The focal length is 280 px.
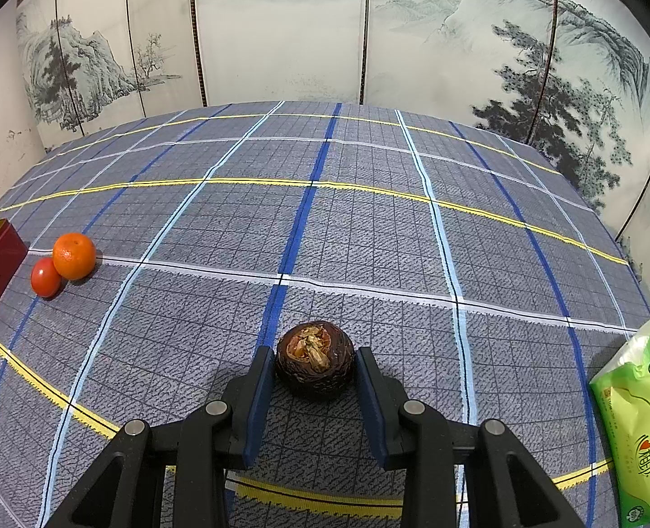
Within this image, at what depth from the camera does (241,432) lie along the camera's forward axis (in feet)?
0.212

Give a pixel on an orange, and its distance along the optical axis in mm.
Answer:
[75, 255], 137 mm

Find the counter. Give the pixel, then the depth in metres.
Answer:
(360, 231), 0.191 metres

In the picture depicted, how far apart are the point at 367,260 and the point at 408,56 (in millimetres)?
712

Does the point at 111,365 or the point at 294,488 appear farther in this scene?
the point at 111,365

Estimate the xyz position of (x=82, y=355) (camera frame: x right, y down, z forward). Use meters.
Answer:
(-0.145, 0.052, 0.112)

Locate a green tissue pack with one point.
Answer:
(638,412)

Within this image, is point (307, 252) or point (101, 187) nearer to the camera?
point (307, 252)

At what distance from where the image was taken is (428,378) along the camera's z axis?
0.391 ft

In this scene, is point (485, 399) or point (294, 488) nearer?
point (294, 488)

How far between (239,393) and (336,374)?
0.126 feet

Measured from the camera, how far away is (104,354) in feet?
0.378

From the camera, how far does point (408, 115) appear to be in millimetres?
423

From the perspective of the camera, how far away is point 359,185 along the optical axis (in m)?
0.234

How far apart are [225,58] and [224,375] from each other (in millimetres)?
883

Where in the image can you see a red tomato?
[46, 276]

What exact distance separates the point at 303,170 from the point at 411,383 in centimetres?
20.5

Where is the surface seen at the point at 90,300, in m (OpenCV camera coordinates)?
(-0.162, 0.022, 0.140)

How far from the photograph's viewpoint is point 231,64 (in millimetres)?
644

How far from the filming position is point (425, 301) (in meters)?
0.151

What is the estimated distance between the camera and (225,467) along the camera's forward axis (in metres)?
0.058
